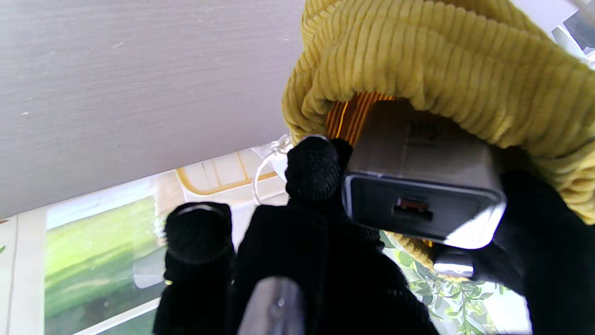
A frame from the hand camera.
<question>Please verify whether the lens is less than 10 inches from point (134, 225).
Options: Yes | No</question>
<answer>No</answer>
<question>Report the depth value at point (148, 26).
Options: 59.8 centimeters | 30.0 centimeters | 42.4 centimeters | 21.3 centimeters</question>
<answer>21.3 centimeters</answer>
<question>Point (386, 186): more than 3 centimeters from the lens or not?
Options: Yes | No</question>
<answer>Yes</answer>
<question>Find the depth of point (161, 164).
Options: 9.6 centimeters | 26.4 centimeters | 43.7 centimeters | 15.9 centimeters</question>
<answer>43.7 centimeters</answer>
